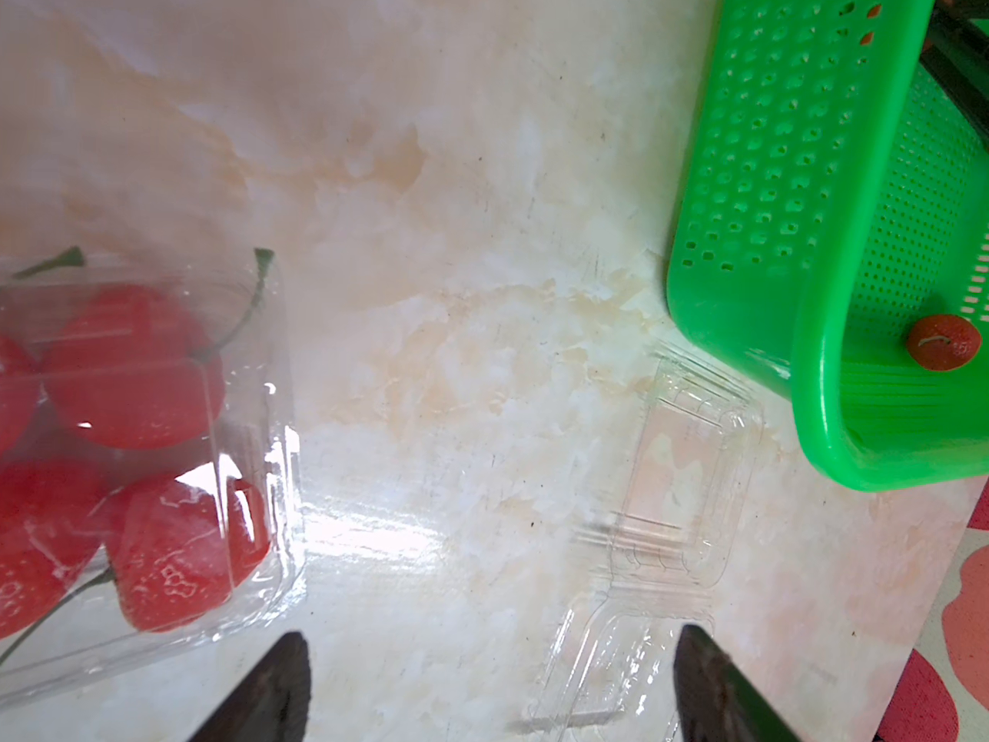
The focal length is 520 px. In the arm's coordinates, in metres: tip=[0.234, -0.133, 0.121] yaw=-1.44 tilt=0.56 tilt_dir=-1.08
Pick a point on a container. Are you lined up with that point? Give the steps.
Container: at (35, 460)
Spot straight below the gripper: (331, 435)
Error right in the image: about -0.075 m
Error up in the image: about 0.020 m (measured in the arm's xy plane; from this camera angle, the point appears below the landing spot)
Image right, in the arm's axes = (cos(yaw), sin(yaw)) = (cos(-1.44), sin(-1.44)) = (0.130, -0.991)
Image up, in the arm's axes = (-sin(yaw), cos(yaw)) = (0.991, 0.130)
Move = error right * image right + error up * image up = -0.075 * (0.130, -0.991) + 0.020 * (0.991, 0.130) = (0.010, 0.077) m
Target = tip + move = (0.234, -0.133) + (0.010, 0.077) = (0.244, -0.056) m
Distance to move = sqrt(0.010^2 + 0.077^2) = 0.078 m
Lined up (within 0.02 m)? 0.078 >= 0.02, so no
